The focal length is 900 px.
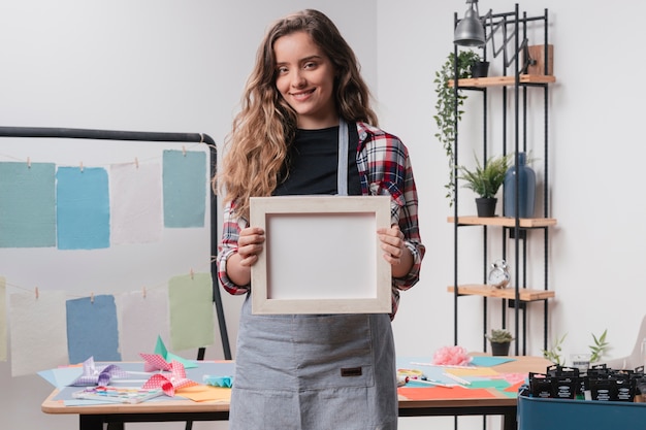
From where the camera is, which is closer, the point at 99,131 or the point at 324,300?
the point at 324,300

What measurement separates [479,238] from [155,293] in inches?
66.8

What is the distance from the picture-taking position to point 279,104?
1990 millimetres

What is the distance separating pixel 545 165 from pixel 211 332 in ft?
5.72

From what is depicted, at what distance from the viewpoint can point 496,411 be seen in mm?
2518

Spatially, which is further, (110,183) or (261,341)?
(110,183)

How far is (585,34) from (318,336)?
2.72 meters

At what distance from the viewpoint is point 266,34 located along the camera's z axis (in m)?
1.94

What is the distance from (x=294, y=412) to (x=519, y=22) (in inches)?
115

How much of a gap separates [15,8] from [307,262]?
285cm

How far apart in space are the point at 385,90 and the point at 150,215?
1763mm

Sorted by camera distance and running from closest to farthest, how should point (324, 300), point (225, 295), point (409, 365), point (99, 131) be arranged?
point (324, 300) → point (409, 365) → point (99, 131) → point (225, 295)

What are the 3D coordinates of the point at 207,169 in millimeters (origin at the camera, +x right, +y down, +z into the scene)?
(-537, -212, 4188)

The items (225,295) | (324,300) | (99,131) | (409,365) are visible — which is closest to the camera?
(324,300)

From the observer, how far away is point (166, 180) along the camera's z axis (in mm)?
3947

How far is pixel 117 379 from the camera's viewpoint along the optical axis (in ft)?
8.96

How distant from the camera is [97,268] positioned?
420cm

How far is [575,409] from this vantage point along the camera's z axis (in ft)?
4.79

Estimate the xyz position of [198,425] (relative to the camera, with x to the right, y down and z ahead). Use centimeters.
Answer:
(-64, 108, 459)

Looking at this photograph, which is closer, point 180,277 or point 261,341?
point 261,341

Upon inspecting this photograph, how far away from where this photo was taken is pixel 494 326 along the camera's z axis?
15.0 ft

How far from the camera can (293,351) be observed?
189 centimetres

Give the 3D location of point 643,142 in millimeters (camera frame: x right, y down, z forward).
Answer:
(1384, -312, 3877)
